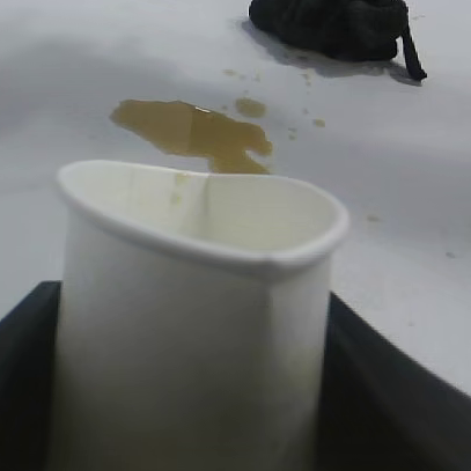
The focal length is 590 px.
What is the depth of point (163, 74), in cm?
32.8
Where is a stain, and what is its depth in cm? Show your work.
Pixel: (183, 130)
Opposite edges: (116, 109), (248, 152)
Size in the image = √((248 - 116)² + (152 - 109)²) = 139 px
True size ≈ 6.9 cm
Distance = focal length · true size / size in the image = 590 · 6.9 / 139 = 29.3 cm
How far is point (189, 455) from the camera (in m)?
0.096
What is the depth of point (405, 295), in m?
0.217
